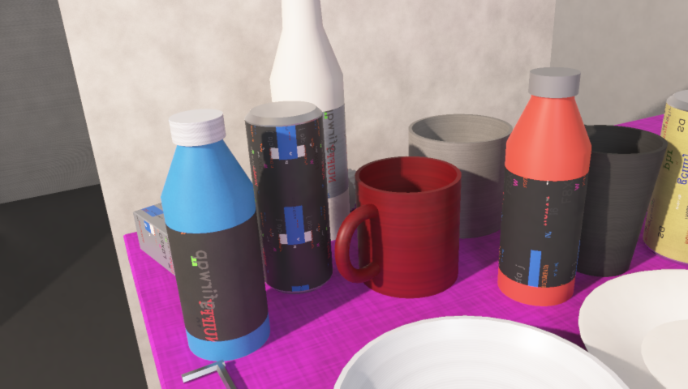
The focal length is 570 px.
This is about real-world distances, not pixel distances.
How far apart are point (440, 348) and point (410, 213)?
0.094 m

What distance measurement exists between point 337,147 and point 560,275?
19.8 cm

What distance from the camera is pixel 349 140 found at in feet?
3.091

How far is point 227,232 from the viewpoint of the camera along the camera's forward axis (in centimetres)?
32.4

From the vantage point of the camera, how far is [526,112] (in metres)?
0.363

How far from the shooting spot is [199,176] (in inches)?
12.41

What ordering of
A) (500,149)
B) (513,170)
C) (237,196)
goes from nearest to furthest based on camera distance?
1. (237,196)
2. (513,170)
3. (500,149)

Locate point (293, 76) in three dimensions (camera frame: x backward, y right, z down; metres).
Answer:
(-0.441, -0.039, -0.091)

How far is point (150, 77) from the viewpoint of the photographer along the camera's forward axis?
2.547 ft

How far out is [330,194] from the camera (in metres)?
0.480

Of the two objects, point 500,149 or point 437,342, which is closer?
point 437,342

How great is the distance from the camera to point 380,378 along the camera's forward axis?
1.012 ft

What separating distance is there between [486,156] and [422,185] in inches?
2.35

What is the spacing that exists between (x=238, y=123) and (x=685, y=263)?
0.613 metres

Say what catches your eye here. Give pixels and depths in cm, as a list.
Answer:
- bottle (214, 241): 32.3 cm
- cup (617, 196): 38.9 cm
- can (290, 194): 38.5 cm

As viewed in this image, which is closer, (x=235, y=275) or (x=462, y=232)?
(x=235, y=275)

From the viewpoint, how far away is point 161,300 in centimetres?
42.2

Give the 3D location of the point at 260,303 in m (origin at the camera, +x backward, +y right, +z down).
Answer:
(-0.358, -0.053, 0.068)
